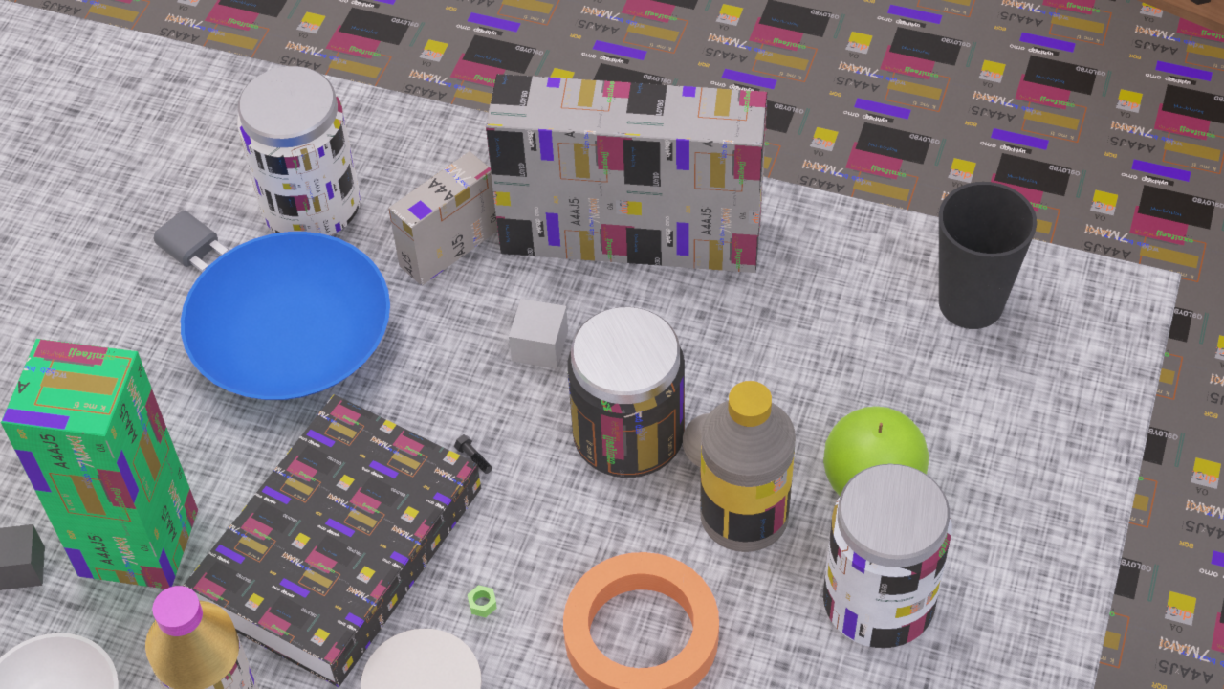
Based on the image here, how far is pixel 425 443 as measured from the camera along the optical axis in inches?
58.76

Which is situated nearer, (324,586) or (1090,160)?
(324,586)

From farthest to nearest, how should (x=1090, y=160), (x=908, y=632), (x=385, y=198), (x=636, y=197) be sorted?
(x=1090, y=160), (x=385, y=198), (x=636, y=197), (x=908, y=632)

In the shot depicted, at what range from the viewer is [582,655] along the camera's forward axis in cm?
139.7

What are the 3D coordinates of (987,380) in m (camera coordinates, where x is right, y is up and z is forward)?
(0.296, -0.028, 1.555)

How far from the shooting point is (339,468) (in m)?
1.482

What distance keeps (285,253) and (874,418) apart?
1.665ft

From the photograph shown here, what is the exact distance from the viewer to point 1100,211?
247.3 cm

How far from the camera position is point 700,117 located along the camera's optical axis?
4.970 feet

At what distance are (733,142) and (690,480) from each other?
26.0cm

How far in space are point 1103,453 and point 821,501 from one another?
0.221m

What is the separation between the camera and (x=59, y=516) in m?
1.399

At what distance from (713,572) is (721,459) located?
11.5 centimetres

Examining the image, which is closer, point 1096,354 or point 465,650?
point 465,650

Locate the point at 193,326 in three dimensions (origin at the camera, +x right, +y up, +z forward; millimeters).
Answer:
(-334, 14, 1572)

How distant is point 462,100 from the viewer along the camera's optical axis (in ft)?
8.585

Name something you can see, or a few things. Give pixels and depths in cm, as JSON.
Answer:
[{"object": "box", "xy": [101, 462], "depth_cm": 132.6}, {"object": "jar", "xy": [626, 391], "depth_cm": 142.0}]

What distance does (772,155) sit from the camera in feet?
8.346
